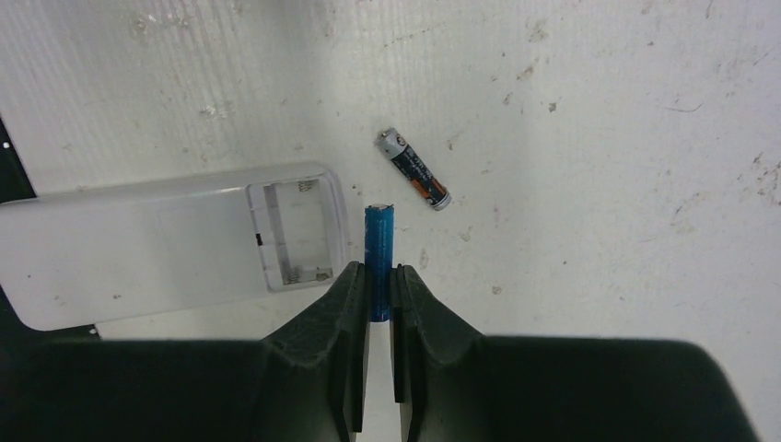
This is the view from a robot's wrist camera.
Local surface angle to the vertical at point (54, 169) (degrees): 90 degrees
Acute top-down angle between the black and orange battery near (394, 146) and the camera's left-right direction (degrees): 49 degrees
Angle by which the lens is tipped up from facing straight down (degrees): 22 degrees
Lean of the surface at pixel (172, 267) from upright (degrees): 88 degrees
